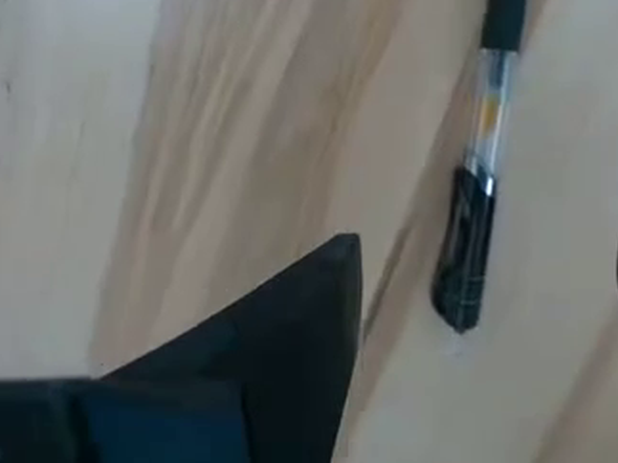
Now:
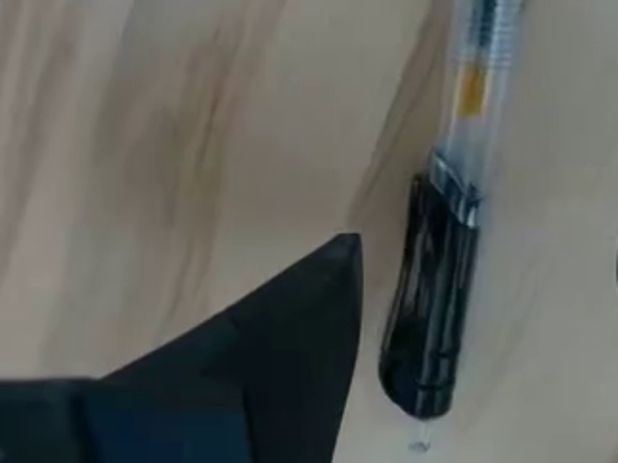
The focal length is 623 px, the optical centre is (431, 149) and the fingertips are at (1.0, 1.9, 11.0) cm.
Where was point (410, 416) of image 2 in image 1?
[452, 328]
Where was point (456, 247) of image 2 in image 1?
[482, 208]
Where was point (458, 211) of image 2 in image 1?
[484, 186]
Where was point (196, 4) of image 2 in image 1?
[325, 65]
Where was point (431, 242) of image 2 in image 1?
[468, 209]
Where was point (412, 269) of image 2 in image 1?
[454, 227]
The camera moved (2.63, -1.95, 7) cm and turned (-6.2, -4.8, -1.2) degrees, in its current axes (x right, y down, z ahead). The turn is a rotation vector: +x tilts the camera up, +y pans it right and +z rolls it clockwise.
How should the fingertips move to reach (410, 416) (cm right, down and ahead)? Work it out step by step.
Same point in image 1: (452, 328)
Lens distortion: small
Corrected for the turn = (452, 328) rotated by (6.2, 4.8, 1.2) degrees = (500, 259)
Shift in y = 259 - 416 = -157 px
Pixels from centre = 259 - 149 = 110 px
Depth = (focal length · move down - pixels from centre · move ahead) / shift = (623 · (-1.95) - 110 · 7) / (-157) = (-1214.85 - 770) / (-157) = -1984.85 / (-157) = 12.6 cm
Right of the camera = (x - centre x) · depth / focal length = (410 - 431) · 12.6 / 623 = -0.4 cm
Down from the camera = (y - centre y) · depth / focal length = (416 - 149) · 12.6 / 623 = 5.4 cm
From the fingertips = (right, down, depth) - fingertips = (-0.4, 5.4, 12.6) - (1.0, 1.9, 11.0) = (-1.4, 3.5, 1.6) cm
Between the fingers? no
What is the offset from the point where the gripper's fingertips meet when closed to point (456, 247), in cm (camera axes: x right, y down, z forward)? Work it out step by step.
Same point in image 1: (482, 208)
Lens distortion: small
Corrected for the turn = (482, 208) rotated by (6.2, 4.8, 1.2) degrees = (534, 142)
Shift in y = 142 - 247 = -105 px
Pixels from centre = 142 - 149 = -7 px
Depth = (focal length · move down - pixels from centre · move ahead) / shift = (623 · (-1.95) - (-7) · 7) / (-105) = (-1214.85 - (-49)) / (-105) = -1165.85 / (-105) = 11.1 cm
Right of the camera = (x - centre x) · depth / focal length = (456 - 431) · 11.1 / 623 = 0.4 cm
Down from the camera = (y - centre y) · depth / focal length = (247 - 149) · 11.1 / 623 = 1.7 cm
From the fingertips = (right, down, depth) - fingertips = (0.4, 1.7, 11.1) - (1.0, 1.9, 11.0) = (-0.6, -0.2, 0.1) cm
Between the fingers? yes
